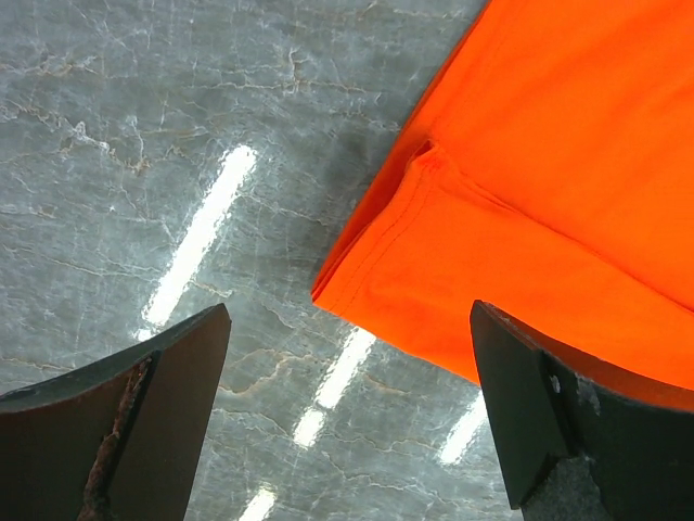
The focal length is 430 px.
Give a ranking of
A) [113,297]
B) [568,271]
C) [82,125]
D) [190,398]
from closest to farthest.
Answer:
[190,398], [82,125], [113,297], [568,271]

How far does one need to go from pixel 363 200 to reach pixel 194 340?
135mm

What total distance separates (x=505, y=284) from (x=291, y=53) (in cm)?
17.3

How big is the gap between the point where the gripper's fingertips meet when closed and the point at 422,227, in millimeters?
100

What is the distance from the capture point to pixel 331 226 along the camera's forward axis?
23.5 cm

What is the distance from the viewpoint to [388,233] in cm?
23.1

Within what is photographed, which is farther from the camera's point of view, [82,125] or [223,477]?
[223,477]

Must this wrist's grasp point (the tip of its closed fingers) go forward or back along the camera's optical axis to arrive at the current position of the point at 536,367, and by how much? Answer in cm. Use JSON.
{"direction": "back", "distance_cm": 5.3}

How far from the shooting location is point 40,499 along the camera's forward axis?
6.3cm

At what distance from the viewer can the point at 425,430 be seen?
27.1cm

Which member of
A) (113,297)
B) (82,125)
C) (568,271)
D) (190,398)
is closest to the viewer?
(190,398)

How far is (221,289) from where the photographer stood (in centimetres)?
23.6

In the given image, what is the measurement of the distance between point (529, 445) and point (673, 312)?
0.746ft

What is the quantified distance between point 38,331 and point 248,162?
14.8 cm

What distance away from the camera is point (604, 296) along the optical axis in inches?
10.10

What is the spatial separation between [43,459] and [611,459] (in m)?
0.09

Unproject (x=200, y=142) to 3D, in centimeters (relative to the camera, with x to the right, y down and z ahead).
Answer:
(-7.9, -6.1, 21.8)

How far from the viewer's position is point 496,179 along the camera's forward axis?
237 millimetres

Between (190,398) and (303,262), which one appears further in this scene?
(303,262)

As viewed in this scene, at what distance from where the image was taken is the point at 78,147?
21.2 centimetres

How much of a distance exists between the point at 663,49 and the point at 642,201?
8.2 cm

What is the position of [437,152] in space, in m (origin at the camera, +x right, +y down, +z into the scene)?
(0.044, -0.058, 0.224)

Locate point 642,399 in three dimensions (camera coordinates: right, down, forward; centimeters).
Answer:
(4.7, 2.2, 6.9)

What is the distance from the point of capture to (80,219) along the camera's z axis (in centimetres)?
21.9

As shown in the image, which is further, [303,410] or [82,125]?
[303,410]

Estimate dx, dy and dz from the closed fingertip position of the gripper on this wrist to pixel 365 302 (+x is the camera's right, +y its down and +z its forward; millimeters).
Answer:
(9, 4, 90)

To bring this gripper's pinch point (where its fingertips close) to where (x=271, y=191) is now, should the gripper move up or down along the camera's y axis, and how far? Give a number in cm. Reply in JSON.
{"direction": "up", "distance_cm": 5.6}
